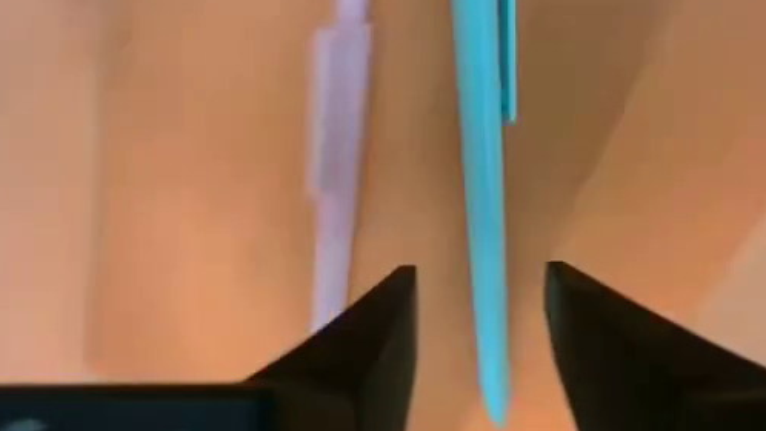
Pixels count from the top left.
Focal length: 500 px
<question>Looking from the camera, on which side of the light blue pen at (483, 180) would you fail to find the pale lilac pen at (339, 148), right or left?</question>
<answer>right</answer>
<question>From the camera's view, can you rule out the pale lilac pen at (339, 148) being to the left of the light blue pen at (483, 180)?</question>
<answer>no</answer>
